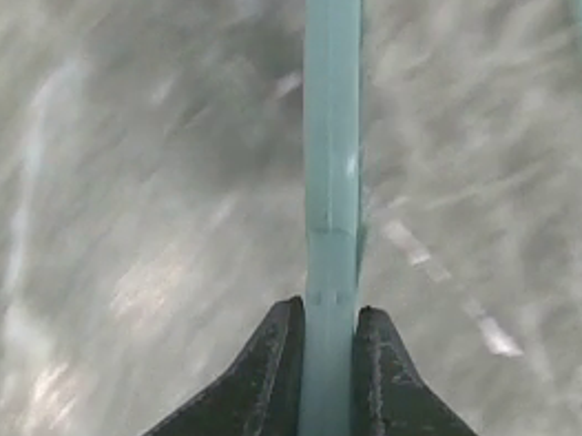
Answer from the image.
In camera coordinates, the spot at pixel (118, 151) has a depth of 291 millimeters.
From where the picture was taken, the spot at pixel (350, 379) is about 105 millimeters away.
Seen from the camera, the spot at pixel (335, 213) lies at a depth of 162 millimeters.
